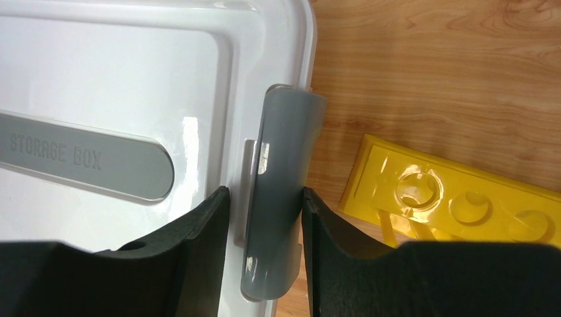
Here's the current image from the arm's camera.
> In order to align with the grey latch at (293, 107), should the arm translate left or right?
right
> Distance of the grey latch at (293, 107) from the lens (cm)? No need to be exact.
13
